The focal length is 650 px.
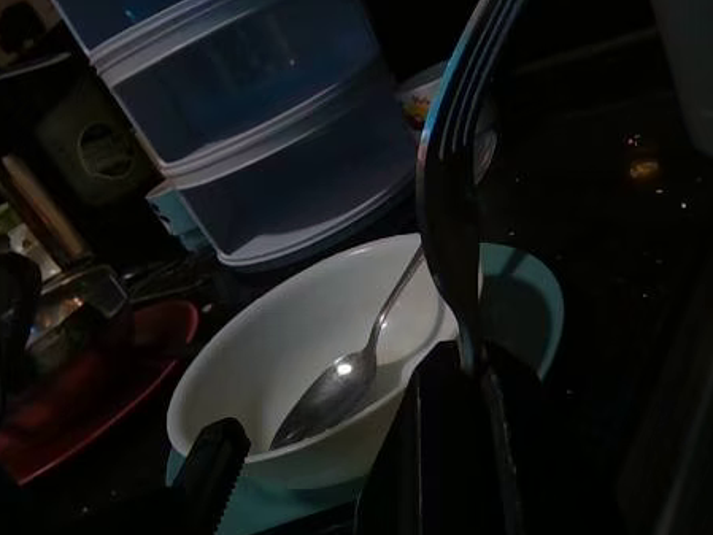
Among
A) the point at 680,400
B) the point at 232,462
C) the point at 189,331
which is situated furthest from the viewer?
the point at 189,331

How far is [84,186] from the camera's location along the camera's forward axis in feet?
2.548

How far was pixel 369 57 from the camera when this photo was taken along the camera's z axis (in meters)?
0.554

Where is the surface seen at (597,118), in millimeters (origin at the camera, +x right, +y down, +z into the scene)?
(200, -124, 512)

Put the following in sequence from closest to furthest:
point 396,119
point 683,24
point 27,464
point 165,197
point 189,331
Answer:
point 683,24, point 27,464, point 189,331, point 396,119, point 165,197

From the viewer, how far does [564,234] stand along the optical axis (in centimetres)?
37.9

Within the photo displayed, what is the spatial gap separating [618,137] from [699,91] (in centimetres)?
11.2

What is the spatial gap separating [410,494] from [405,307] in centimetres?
26.1

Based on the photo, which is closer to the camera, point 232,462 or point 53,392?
point 232,462

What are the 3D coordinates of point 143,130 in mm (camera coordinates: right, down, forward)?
(-181, -117, 562)

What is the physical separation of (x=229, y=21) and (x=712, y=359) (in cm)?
40.6

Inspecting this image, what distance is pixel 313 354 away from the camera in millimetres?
357

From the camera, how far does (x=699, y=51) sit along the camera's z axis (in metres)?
0.334

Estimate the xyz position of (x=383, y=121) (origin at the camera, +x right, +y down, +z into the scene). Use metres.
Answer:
(0.025, -0.133, 0.579)

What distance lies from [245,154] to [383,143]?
12.9cm

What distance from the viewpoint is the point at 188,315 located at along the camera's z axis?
0.526m

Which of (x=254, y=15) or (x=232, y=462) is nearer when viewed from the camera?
(x=232, y=462)

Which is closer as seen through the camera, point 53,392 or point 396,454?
point 396,454

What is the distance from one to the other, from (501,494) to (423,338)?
0.246 m

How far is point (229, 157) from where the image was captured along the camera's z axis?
53.9cm

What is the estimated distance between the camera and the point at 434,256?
96 millimetres

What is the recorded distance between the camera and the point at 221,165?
1.780ft

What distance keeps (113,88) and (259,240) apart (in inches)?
6.90
